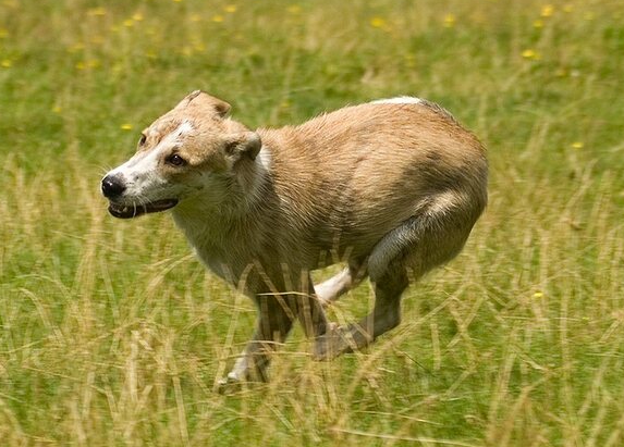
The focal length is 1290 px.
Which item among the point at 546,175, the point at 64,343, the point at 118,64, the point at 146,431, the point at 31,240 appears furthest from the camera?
the point at 118,64

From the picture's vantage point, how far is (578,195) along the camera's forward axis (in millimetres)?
9312

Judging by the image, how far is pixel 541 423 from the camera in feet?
19.5

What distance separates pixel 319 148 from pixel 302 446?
7.00 feet

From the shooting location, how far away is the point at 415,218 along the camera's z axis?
7.07 m

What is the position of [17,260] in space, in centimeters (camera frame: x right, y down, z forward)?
(-186, 23, 820)

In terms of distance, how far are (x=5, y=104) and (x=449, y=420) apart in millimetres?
6968

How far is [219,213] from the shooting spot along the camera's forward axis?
6.74 metres

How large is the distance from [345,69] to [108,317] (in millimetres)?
5856

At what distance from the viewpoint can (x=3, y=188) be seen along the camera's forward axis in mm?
9658

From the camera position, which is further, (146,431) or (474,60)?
(474,60)

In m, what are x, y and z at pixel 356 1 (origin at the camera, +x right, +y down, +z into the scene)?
(0.52, -2.61, 15.15)

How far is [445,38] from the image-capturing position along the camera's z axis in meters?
13.4

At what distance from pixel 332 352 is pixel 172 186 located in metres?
1.17

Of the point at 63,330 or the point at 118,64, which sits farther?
the point at 118,64

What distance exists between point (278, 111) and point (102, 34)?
9.63ft

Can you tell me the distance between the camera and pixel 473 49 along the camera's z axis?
43.3 feet

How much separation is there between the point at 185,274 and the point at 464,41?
6244 mm

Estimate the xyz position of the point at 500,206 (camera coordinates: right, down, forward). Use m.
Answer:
(1.34, -0.12, 9.19)

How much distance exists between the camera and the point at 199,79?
1236 cm

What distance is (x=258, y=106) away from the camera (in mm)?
11765

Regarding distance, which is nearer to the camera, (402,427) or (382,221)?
(402,427)

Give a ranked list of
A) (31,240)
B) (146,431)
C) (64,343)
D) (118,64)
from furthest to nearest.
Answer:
(118,64)
(31,240)
(64,343)
(146,431)
